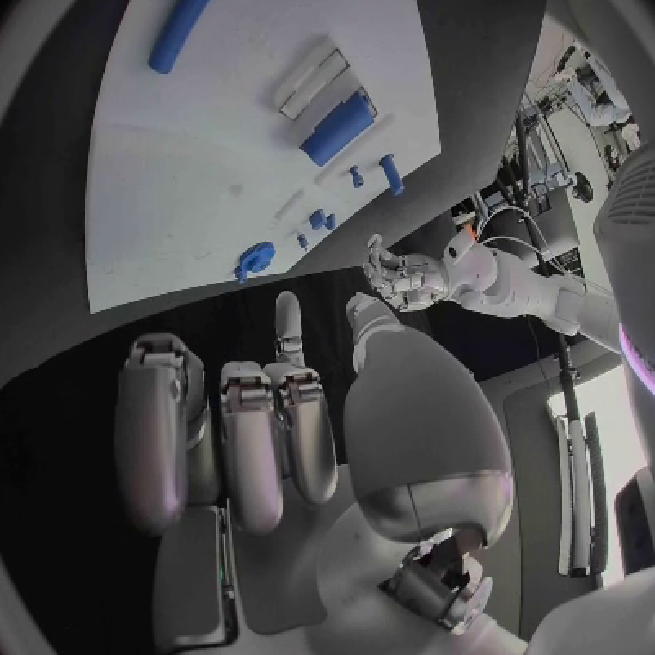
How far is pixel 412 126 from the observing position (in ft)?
0.712

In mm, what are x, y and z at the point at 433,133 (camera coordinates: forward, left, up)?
(242, -144, 220)

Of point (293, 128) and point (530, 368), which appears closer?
point (293, 128)

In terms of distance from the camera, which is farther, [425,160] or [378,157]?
[425,160]

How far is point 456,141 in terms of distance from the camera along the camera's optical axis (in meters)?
0.281

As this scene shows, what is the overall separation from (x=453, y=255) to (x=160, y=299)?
47.9 centimetres

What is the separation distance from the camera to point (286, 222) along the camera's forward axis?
1.014ft

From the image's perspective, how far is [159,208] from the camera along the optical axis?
148 millimetres

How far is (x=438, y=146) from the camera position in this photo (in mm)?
275

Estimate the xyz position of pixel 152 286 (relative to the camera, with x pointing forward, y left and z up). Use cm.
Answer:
(23.5, 22.8, 4.5)

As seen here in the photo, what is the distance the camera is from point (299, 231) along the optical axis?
0.352 metres

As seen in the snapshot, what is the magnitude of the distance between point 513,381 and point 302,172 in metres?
2.731

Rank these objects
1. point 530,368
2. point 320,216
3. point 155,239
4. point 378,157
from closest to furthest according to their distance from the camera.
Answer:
1. point 155,239
2. point 378,157
3. point 320,216
4. point 530,368

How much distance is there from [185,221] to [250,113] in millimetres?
105

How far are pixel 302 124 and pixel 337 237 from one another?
1.092ft

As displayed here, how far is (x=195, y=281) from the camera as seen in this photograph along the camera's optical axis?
30.2 cm

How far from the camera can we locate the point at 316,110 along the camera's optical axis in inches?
5.59

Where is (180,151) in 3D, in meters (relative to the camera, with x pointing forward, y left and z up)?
(0.120, 0.106, 0.102)

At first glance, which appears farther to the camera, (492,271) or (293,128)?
(492,271)

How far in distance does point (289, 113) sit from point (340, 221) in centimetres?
26.1

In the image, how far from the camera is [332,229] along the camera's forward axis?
13.53 inches

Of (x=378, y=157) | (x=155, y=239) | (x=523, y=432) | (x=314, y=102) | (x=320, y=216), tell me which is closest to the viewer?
(x=314, y=102)

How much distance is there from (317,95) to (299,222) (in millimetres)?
198
